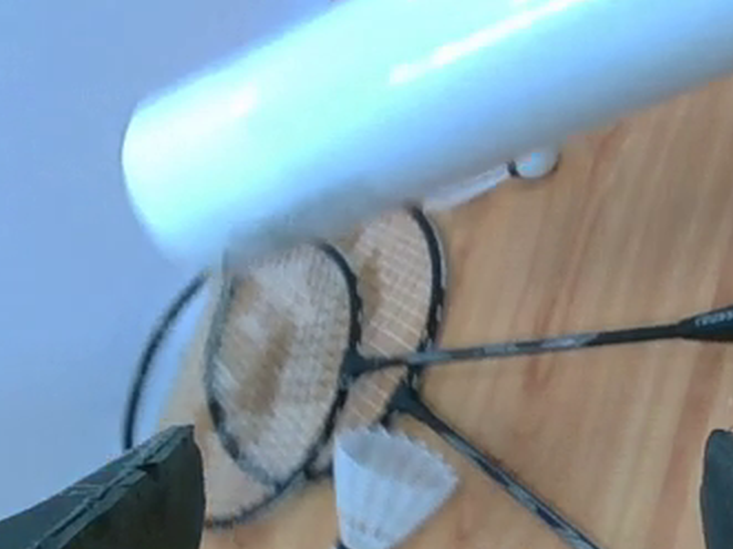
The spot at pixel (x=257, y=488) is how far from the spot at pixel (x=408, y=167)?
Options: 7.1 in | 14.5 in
14.5 in
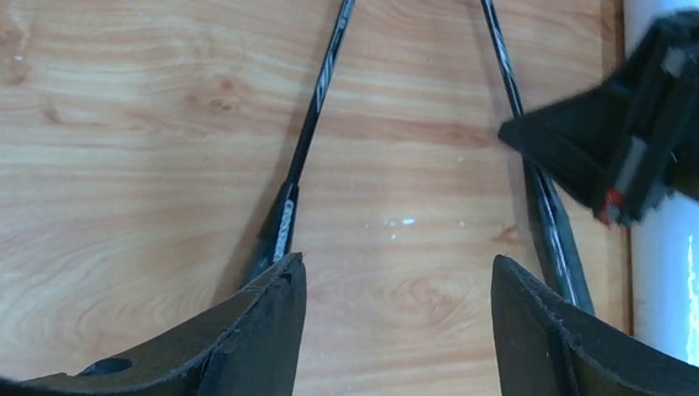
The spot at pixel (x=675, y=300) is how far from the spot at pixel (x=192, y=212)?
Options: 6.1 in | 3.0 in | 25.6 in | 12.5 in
12.5 in
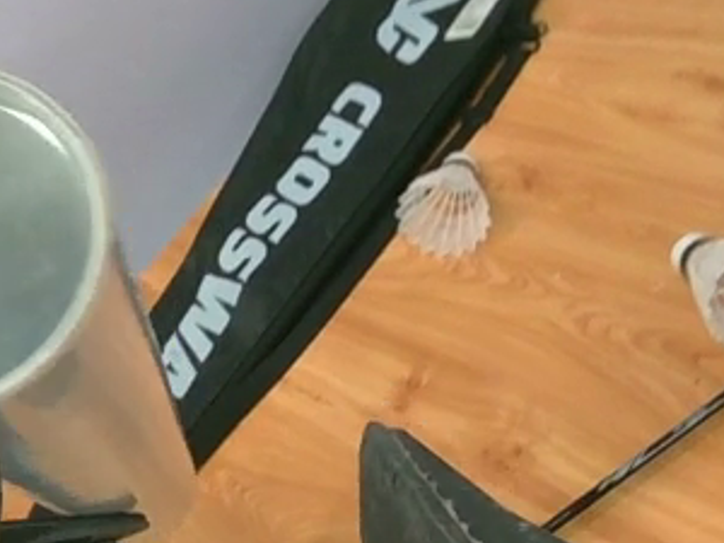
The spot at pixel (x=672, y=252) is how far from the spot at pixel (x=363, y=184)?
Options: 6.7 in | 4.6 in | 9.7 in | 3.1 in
9.7 in
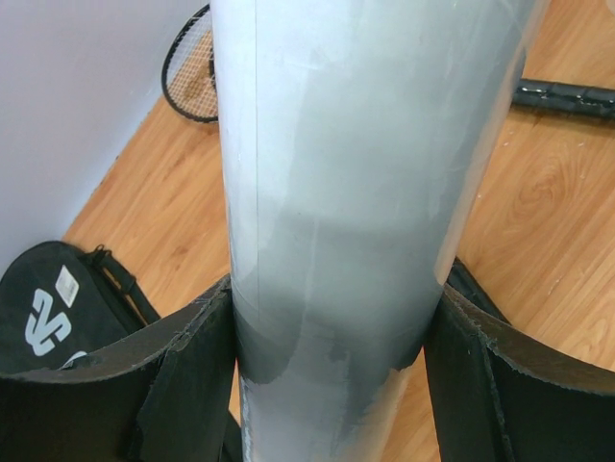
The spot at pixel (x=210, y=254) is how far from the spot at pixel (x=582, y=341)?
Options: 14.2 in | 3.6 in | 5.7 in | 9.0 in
14.2 in
